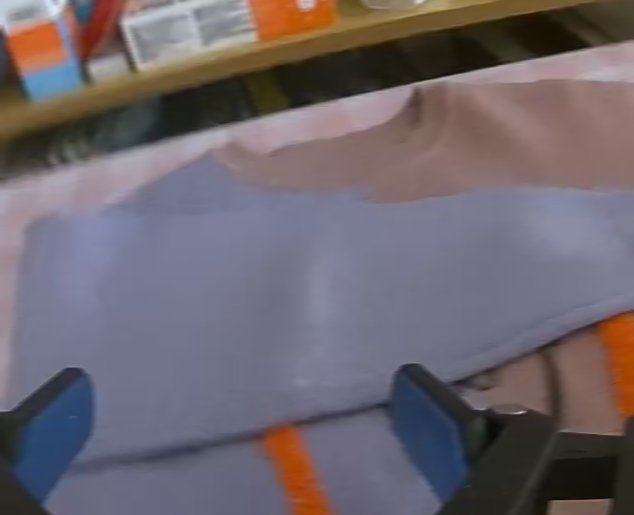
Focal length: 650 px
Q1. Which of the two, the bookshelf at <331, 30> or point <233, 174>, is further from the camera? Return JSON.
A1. {"answer": "bookshelf at <331, 30>"}

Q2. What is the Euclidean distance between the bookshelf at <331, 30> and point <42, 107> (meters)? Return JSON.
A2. {"answer_m": 0.209}

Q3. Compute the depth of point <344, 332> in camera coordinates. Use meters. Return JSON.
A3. {"answer_m": 0.255}

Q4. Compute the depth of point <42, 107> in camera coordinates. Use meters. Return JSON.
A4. {"answer_m": 0.424}

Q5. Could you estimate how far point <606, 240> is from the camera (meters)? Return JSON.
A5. {"answer_m": 0.263}

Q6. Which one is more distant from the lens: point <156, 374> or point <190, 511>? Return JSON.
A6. {"answer": "point <156, 374>"}

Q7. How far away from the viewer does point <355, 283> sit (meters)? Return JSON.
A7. {"answer_m": 0.273}

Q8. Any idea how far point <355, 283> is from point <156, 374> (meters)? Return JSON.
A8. {"answer_m": 0.090}

